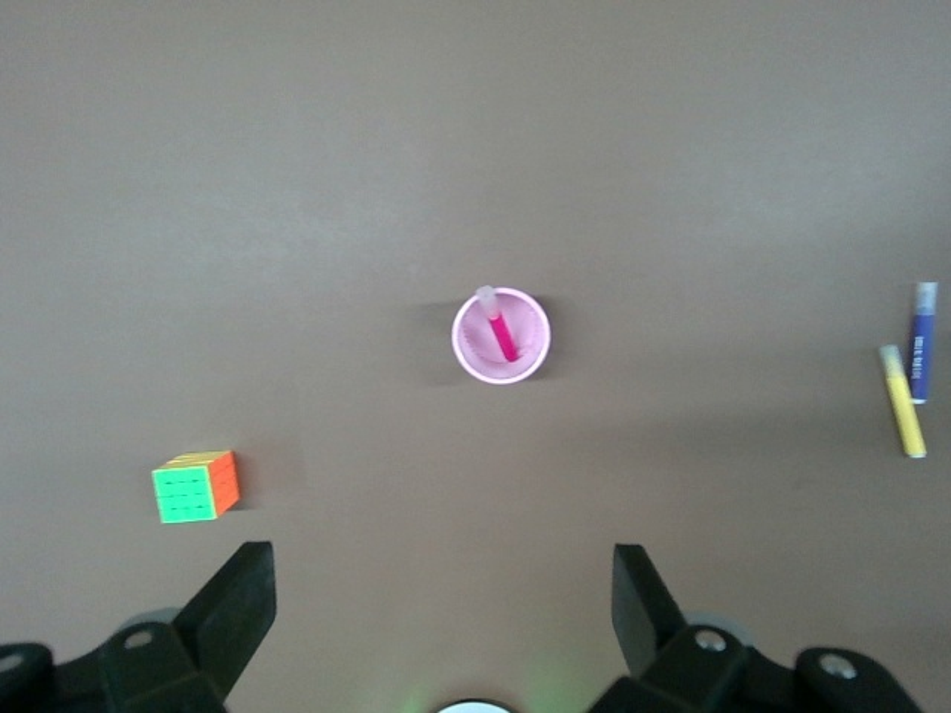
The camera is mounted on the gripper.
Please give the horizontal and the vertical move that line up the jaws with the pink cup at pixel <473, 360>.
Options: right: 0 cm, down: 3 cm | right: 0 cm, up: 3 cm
right: 0 cm, up: 3 cm
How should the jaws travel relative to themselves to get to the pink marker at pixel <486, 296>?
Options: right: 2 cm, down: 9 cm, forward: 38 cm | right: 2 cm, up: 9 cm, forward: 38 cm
right: 2 cm, up: 9 cm, forward: 38 cm
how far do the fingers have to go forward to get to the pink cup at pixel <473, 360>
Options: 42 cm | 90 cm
42 cm
